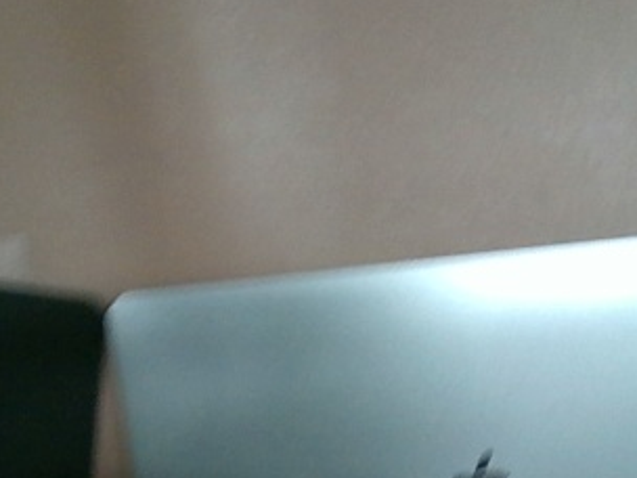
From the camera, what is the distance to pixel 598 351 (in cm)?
34.4

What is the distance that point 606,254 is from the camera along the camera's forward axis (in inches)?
13.53

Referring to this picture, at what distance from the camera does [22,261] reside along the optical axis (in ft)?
1.210

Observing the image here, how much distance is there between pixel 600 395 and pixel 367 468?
0.352 feet

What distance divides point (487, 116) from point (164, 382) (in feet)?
0.597

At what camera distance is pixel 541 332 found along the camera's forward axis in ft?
1.135

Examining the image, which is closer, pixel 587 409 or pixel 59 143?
pixel 587 409

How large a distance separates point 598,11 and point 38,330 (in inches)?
10.98

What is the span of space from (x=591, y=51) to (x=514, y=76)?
3.4 cm

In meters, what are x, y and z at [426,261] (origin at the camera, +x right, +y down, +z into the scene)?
(0.047, 0.010, 0.352)

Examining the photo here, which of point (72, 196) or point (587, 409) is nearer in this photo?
point (587, 409)

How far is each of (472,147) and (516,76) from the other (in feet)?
0.114

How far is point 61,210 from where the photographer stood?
36.7 cm

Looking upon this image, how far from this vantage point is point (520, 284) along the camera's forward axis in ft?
1.137

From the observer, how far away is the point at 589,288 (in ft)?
1.129

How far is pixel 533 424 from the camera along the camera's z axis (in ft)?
1.136

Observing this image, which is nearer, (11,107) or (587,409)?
(587,409)

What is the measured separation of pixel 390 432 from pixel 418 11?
0.593ft

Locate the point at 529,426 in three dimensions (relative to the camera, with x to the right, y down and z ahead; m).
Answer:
(0.093, 0.083, 0.346)

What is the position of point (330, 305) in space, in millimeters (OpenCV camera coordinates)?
(5, 29, 353)

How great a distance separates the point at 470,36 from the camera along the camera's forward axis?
35.0cm
